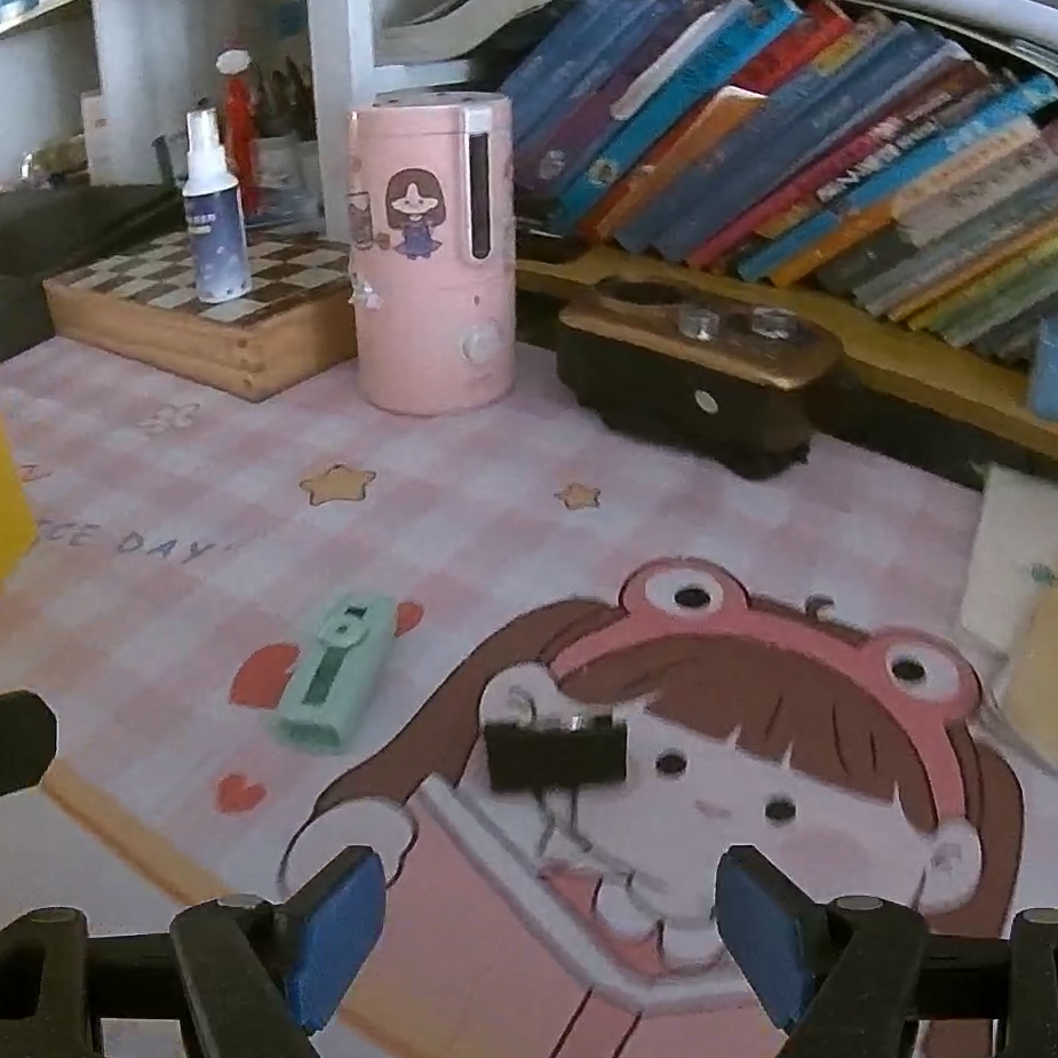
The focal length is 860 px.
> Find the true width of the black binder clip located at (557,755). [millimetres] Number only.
21
